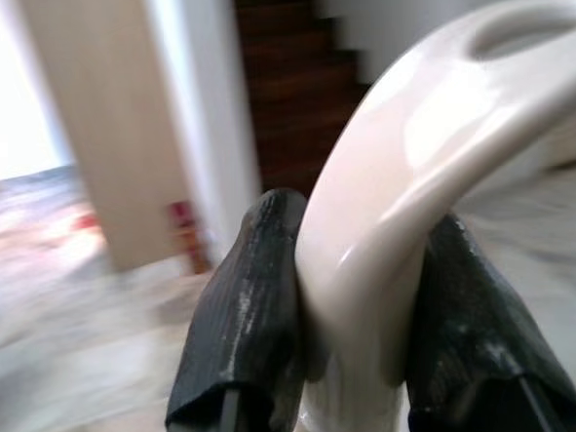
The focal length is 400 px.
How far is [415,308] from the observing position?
0.06 m

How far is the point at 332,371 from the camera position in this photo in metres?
0.07

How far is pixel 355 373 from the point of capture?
0.217 ft

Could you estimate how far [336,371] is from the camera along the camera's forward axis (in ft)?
0.22

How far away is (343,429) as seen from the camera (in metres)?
0.08

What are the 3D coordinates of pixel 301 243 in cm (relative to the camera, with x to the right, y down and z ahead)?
(0.2, 0.4, 6.3)

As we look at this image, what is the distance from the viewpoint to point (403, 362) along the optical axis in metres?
0.07

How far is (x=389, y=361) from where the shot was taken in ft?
0.21

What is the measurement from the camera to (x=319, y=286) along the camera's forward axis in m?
0.06

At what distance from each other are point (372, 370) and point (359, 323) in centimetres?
1.2

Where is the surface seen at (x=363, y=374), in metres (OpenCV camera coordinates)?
(0.013, 0.027, 0.067)

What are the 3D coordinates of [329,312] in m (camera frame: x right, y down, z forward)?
(0.006, 0.015, 0.060)

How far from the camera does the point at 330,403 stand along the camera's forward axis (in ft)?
0.24
